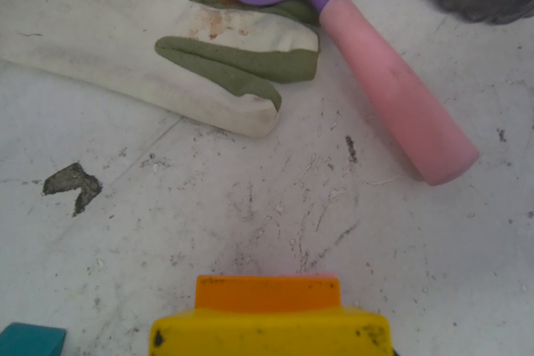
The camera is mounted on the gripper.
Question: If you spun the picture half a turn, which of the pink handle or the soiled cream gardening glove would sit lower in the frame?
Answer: The soiled cream gardening glove

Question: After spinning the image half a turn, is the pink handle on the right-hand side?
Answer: No

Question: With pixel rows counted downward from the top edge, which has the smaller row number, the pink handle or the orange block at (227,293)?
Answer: The pink handle

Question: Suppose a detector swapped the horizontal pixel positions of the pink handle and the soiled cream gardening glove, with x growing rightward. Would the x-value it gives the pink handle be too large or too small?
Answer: Too small

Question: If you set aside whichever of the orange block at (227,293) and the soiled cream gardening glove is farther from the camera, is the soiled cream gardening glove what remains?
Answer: No

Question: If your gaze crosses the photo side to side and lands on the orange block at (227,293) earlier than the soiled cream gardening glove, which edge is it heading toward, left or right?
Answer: Left

